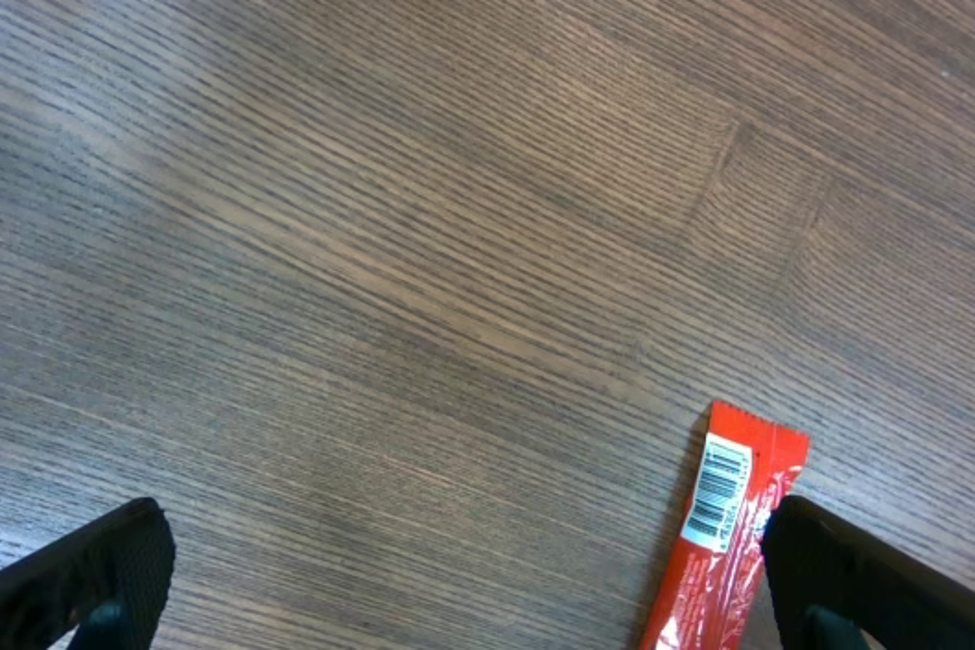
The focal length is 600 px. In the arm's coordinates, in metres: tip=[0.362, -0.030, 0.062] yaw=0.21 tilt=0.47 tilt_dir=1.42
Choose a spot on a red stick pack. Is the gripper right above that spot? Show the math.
Red stick pack: pixel (754, 450)
Going straight down, the gripper lands at: (422, 434)
Error right in the picture ≈ 0.102 m
Error up in the picture ≈ -0.007 m
Picture right, in the arm's axes = (cos(yaw), sin(yaw)) = (cos(0.21), sin(0.21)) = (0.978, 0.208)
Picture up, in the arm's axes = (-sin(yaw), cos(yaw)) = (-0.208, 0.978)
Move = error right × picture right + error up × picture up = 0.102 × (0.978, 0.208) + (-0.007) × (-0.208, 0.978) = (0.101, 0.014) m
New position = tip + move = (0.362, -0.030) + (0.101, 0.014) = (0.463, -0.016) m
Distance to move = √(0.101² + 0.014²) = 0.102 m
Lined up (within 0.02 m)? 0.102 ≥ 0.02, so no
